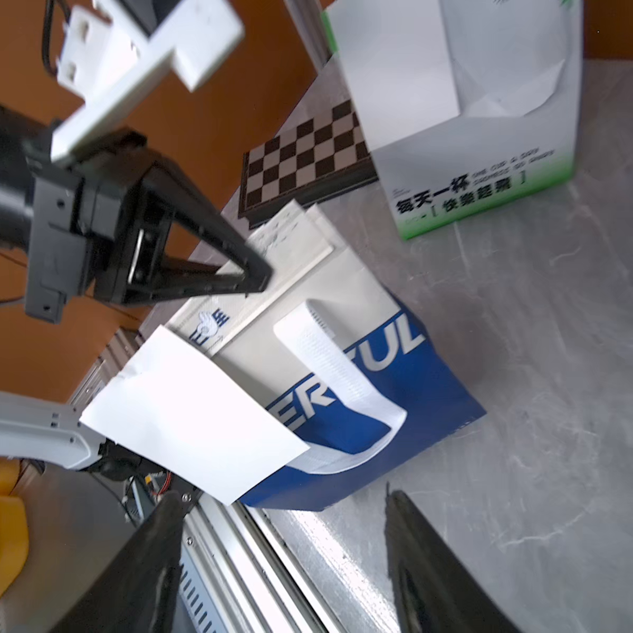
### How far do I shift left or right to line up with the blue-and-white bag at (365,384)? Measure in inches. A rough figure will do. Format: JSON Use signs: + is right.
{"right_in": 2}

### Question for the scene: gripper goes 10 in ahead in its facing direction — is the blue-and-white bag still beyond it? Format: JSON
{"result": false}

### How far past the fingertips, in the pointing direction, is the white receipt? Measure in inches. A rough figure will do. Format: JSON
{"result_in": 5}

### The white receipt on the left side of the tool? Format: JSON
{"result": true}

